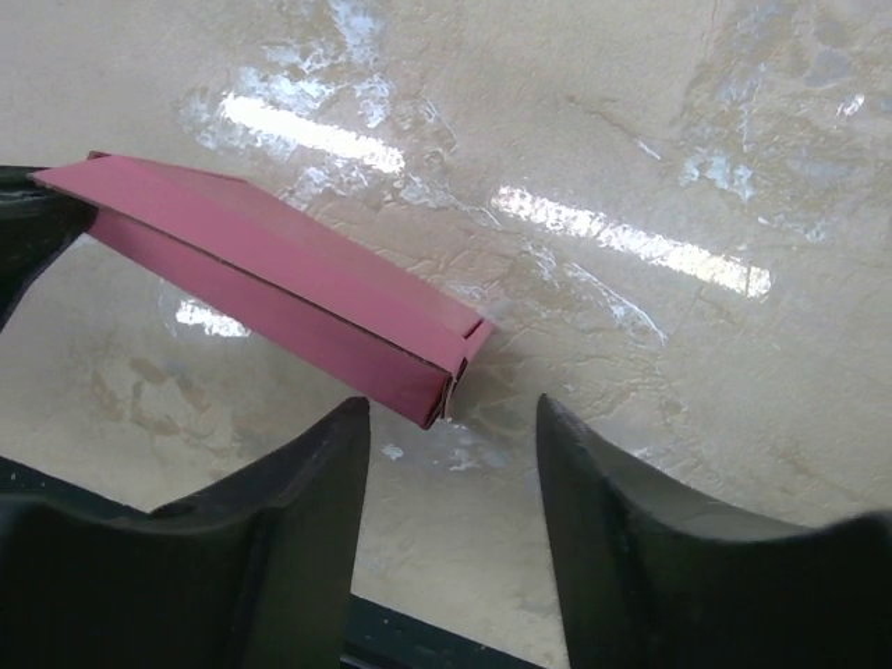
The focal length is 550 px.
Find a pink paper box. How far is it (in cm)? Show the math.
Position in the image: (252, 257)
Endpoints: (86, 160), (459, 375)
Apparent span = sqrt((459 - 86)^2 + (375 - 160)^2) = 431 px
Physical span: about 12.6 cm
Distance = focal length * physical span / apparent span = 550 * 12.6 / 431 = 16.1 cm
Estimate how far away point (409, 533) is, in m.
0.25
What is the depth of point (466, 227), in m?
0.23
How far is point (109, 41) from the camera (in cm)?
24.0
